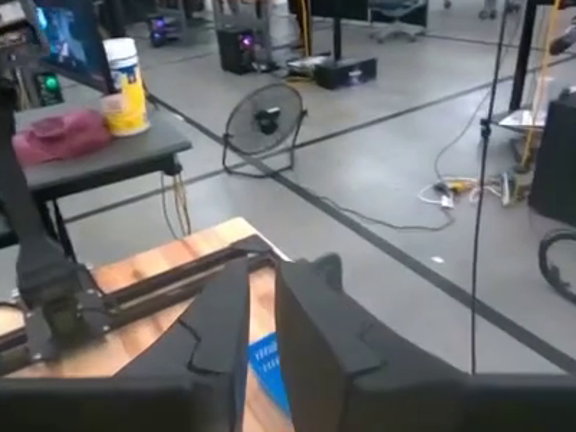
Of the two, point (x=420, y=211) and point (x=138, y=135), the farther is point (x=420, y=211).
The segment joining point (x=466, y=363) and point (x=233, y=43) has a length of 15.2 feet.
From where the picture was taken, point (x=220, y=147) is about 11.8 feet away.
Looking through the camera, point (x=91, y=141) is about 3.3 feet away.
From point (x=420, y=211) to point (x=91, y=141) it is 6.5 feet.
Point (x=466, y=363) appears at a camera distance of 5.7 feet.
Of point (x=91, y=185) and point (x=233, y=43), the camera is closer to point (x=91, y=185).
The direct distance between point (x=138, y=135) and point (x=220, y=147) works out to 8.4 feet.
